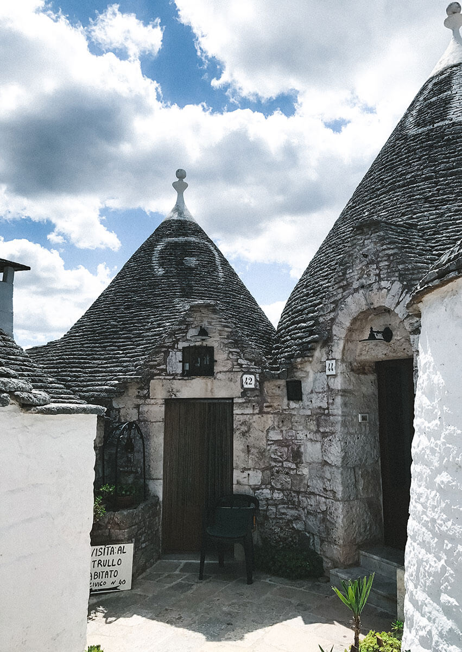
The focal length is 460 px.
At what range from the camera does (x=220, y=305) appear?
27.4 feet

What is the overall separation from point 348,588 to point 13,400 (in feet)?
10.2

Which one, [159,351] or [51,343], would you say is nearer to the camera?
[159,351]

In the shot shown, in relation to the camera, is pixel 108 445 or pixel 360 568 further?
pixel 108 445

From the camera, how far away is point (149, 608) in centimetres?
493

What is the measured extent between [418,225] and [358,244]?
2.98 feet

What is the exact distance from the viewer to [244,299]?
30.4ft

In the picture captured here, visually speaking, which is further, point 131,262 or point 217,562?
point 131,262

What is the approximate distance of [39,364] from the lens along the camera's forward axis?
798cm

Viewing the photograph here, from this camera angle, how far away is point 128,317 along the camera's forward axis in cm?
837

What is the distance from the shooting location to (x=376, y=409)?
6297 millimetres

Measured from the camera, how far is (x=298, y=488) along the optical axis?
20.8ft

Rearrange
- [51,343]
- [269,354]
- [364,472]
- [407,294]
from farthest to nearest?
[51,343] → [269,354] → [364,472] → [407,294]

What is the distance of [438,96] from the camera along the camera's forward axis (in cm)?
809

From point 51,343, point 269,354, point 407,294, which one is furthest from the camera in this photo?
point 51,343

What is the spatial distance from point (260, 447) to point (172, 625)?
2601 millimetres

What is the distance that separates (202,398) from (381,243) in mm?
3357

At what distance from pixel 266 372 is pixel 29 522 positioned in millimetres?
4110

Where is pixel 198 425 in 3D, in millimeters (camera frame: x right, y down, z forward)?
(-483, 1502, 6895)

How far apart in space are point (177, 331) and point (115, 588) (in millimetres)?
3499

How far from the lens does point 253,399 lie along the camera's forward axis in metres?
6.76

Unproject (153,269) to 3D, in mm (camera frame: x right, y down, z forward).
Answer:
(-1586, -1148, 9344)

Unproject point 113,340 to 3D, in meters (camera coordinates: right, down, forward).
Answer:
(-2.04, 0.26, 7.94)
